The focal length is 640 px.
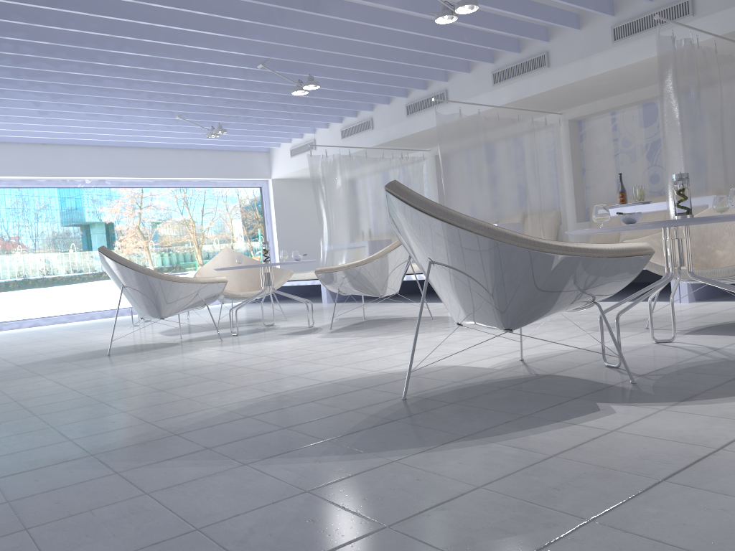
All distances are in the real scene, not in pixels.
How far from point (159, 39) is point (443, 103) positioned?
3.35m

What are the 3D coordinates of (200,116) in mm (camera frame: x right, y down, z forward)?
(-2117, -2016, 8073)

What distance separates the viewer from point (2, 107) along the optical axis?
704 centimetres

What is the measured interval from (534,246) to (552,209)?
18.1 feet

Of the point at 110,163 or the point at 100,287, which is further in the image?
the point at 100,287

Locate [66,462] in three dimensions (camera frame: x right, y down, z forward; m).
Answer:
(-0.85, 0.53, 1.79)

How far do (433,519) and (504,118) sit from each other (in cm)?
609

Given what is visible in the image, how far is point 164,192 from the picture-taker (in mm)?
11384

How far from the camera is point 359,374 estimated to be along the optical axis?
2.75m

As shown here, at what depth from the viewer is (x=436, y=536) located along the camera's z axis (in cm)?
111

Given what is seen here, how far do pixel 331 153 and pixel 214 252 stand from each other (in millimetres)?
3778

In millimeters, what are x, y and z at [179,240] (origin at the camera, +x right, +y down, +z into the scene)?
(-3396, -630, 11516)

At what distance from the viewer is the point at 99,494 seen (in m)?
1.49

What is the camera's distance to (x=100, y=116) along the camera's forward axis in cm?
766

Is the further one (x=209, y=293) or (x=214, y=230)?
(x=214, y=230)

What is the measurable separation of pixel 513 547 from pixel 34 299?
34.6ft

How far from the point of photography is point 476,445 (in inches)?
63.1

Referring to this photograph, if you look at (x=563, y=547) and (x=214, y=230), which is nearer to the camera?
(x=563, y=547)

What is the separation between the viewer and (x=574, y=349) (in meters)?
2.90

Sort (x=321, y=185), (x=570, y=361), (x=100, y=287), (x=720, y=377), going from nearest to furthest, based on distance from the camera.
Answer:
(x=720, y=377), (x=570, y=361), (x=321, y=185), (x=100, y=287)

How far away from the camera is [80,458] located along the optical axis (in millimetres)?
1817

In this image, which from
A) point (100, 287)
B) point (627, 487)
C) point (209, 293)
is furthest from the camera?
point (100, 287)

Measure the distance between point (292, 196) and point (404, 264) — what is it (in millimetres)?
6444
